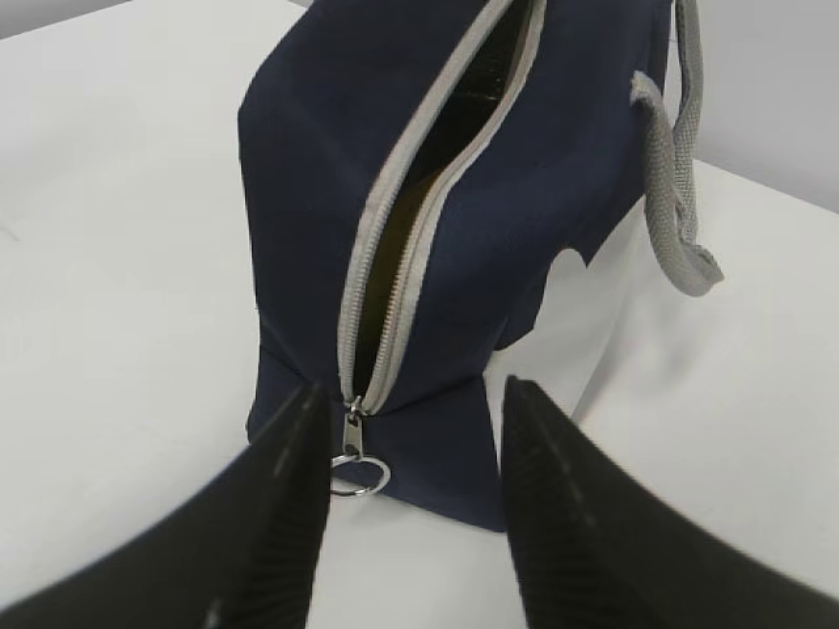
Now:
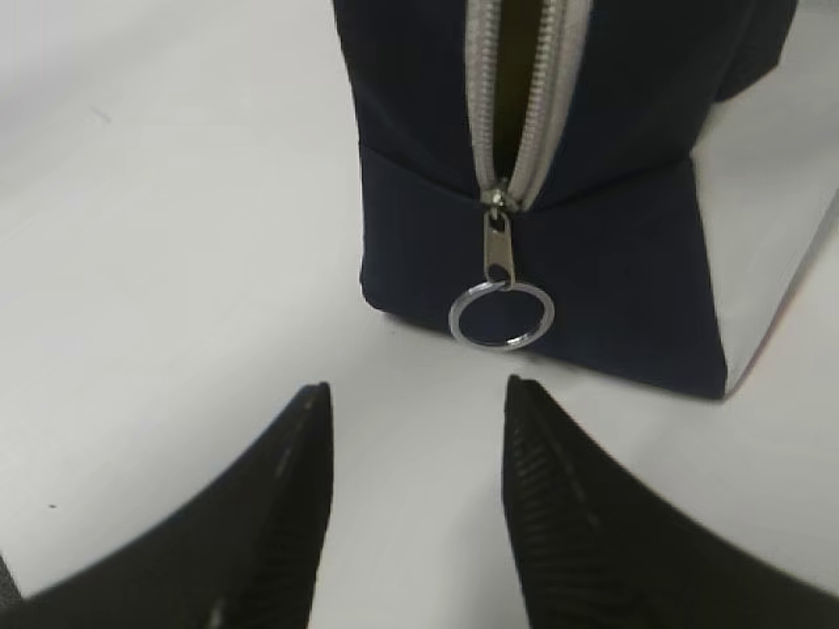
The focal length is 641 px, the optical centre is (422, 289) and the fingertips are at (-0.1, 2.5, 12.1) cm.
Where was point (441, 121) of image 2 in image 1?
[319, 354]
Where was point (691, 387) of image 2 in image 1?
[484, 522]
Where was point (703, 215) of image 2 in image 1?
[490, 412]
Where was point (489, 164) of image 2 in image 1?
[349, 383]
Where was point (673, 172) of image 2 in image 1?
[470, 387]
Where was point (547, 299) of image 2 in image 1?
[385, 467]
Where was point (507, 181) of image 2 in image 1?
[361, 398]
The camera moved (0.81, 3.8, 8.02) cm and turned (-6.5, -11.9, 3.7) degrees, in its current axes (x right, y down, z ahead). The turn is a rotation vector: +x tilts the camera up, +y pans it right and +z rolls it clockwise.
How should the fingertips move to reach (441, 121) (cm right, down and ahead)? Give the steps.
Match in image 1: (319, 354)
Lens distortion: small
With the camera's turn undone = (319, 354) rotated by (6.5, 11.9, -3.7) degrees = (455, 283)
Disparity in y = 283 - 121 = 162 px
Pixels from centre = 283 - 289 = -6 px
Depth = (focal length × move down - pixels from centre × move ahead) / disparity = (641 × 3.8 - (-6) × 8.02) / 162 = (2435.8 - (-48.12)) / 162 = 2483.92 / 162 = 15.3 cm
Right of the camera = (x - centre x) × depth / focal length = (441 - 422) × 15.3 / 641 = 0.5 cm
Down from the camera = (y - centre y) × depth / focal length = (121 - 289) × 15.3 / 641 = -4.0 cm
Offset = (right, down, depth) - fingertips = (0.5, -4.0, 15.3) - (-0.1, 2.5, 12.1) = (0.6, -6.5, 3.2) cm
Is that point where the fingertips would close? no
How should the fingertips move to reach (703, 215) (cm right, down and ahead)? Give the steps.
Match in image 1: (490, 412)
Lens distortion: small
With the camera's turn undone = (490, 412) rotated by (6.5, 11.9, -3.7) degrees = (633, 332)
Disparity in y = 332 - 215 = 117 px
Pixels from centre = 332 - 289 = 43 px
Depth = (focal length × move down - pixels from centre × move ahead) / disparity = (641 × 3.8 - 43 × 8.02) / 117 = (2435.8 - 344.86) / 117 = 2090.94 / 117 = 17.9 cm
Right of the camera = (x - centre x) × depth / focal length = (703 - 422) × 17.9 / 641 = 7.8 cm
Down from the camera = (y - centre y) × depth / focal length = (215 - 289) × 17.9 / 641 = -2.1 cm
Offset = (right, down, depth) - fingertips = (7.8, -2.1, 17.9) - (-0.1, 2.5, 12.1) = (7.9, -4.6, 5.8) cm
Is that point where the fingertips would close? no
